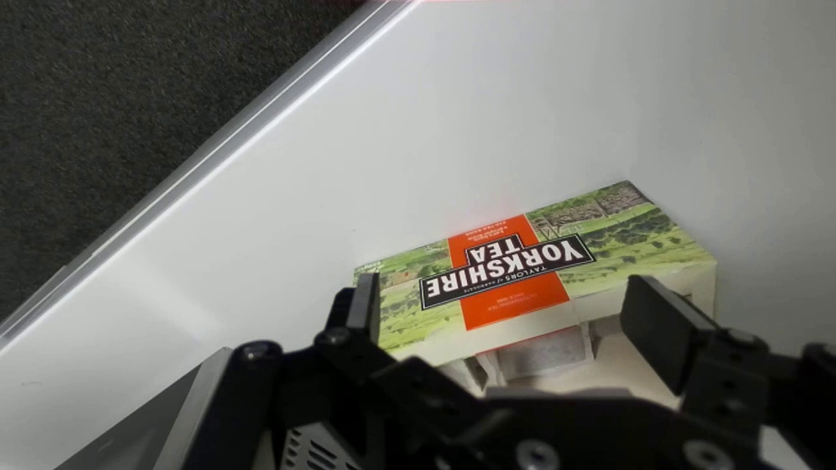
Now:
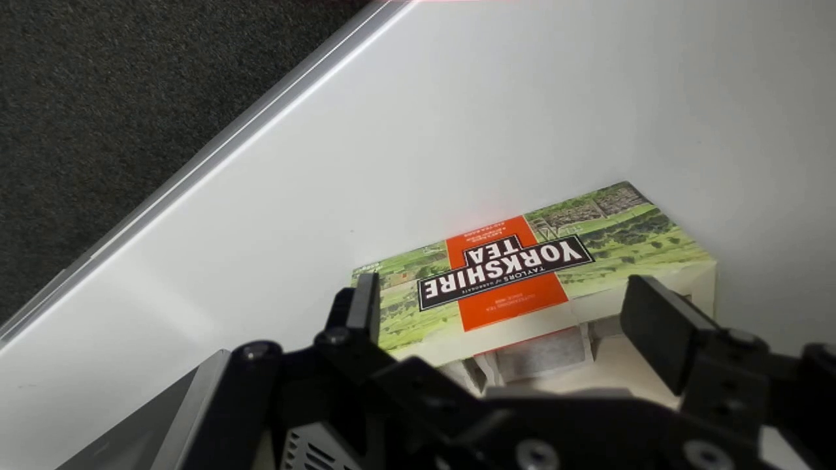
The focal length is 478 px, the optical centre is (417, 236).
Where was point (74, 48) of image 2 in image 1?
[73, 44]
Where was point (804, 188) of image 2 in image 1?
[804, 188]
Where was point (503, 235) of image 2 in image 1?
[504, 234]
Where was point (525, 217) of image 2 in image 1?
[526, 216]
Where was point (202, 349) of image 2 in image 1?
[206, 347]
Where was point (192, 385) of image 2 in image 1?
[194, 383]
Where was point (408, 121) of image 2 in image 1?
[411, 121]
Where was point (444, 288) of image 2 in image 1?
[446, 287]
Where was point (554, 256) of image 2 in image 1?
[555, 255]
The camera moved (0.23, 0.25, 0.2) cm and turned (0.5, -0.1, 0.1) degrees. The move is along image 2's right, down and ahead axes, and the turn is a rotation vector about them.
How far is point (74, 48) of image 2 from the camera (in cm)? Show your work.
Match in image 1: (73, 44)
Lens distortion: small
Corrected for the turn = (73, 44) rotated by (-0.5, 0.1, -0.1) degrees = (75, 50)
Disparity in y = 50 − 48 = 2 px, too small to triangulate
Depth ≈ 109.7 cm
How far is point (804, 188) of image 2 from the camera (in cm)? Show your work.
Match in image 1: (804, 188)
Lens distortion: small
Corrected for the turn = (804, 188) rotated by (-0.5, 0.1, -0.1) degrees = (805, 191)
Disparity in y = 191 − 188 = 3 px, too small to triangulate
Depth ≈ 40.1 cm
